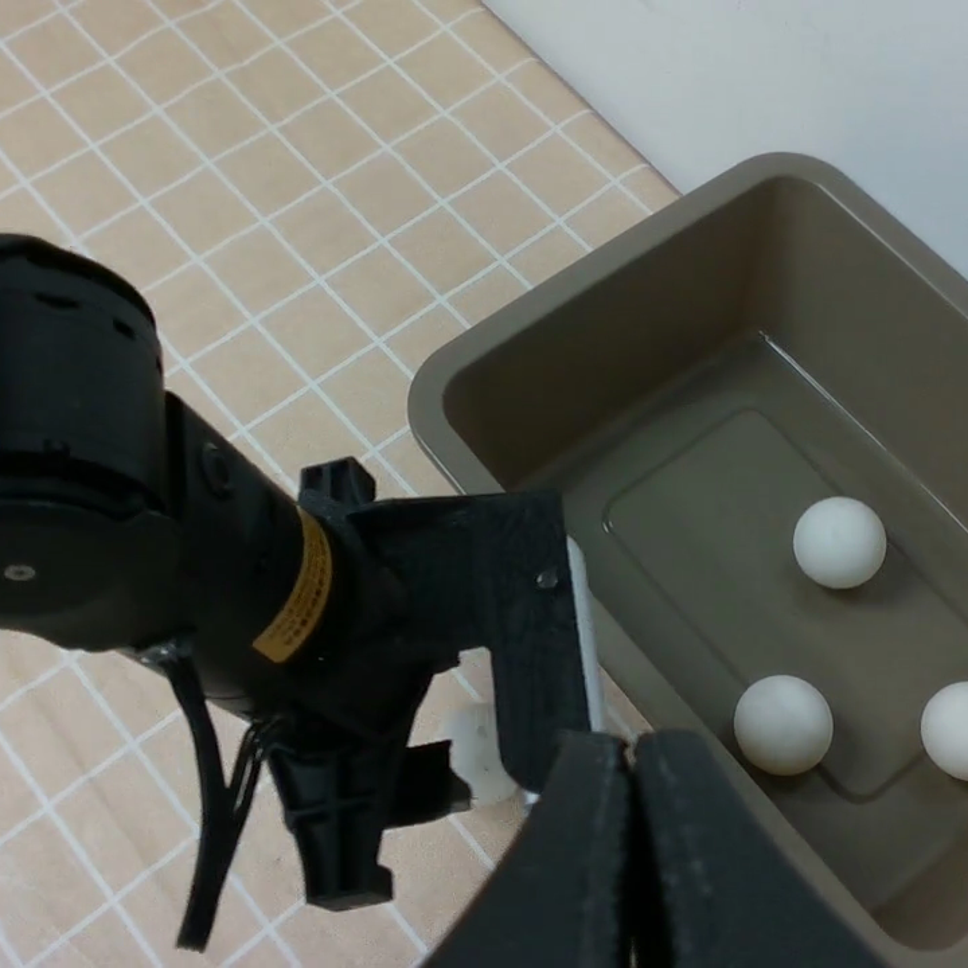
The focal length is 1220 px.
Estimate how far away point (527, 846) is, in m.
0.092
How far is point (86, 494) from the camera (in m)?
0.232
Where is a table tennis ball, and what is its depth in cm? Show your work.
Position in the image: (836, 535)
Edges: (793, 543), (886, 543)
Apparent size = 886 − 793 = 93 px
Real size ≈ 4.0 cm
Distance from the camera = focal length × real size ÷ apparent size = 1220 × 4.0 ÷ 93 = 52.5 cm
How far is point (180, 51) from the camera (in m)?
0.679
